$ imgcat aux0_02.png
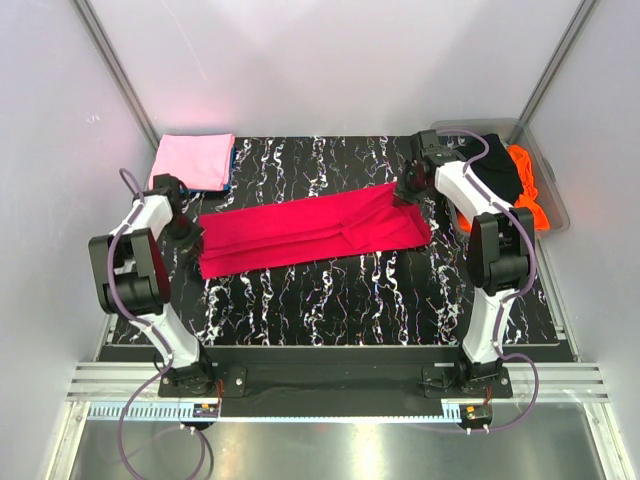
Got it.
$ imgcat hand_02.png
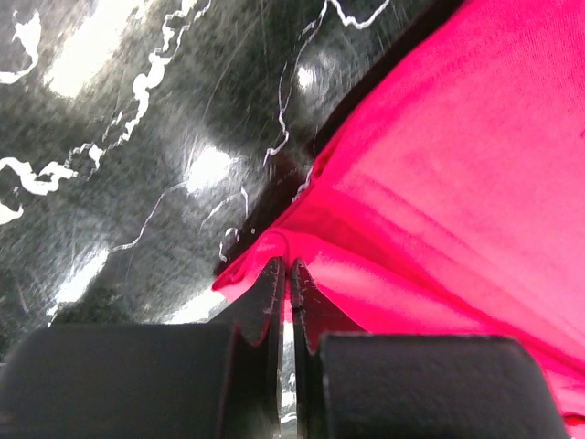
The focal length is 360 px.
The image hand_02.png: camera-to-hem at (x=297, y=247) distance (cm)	17.2
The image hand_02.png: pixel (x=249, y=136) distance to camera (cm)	15.3
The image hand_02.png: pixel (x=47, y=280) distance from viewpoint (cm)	18.9
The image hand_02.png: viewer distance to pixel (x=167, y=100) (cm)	14.0
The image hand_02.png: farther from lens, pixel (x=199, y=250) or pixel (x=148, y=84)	pixel (x=199, y=250)
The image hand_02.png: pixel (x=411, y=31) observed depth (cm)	13.4
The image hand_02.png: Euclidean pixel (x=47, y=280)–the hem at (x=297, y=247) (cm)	13.6
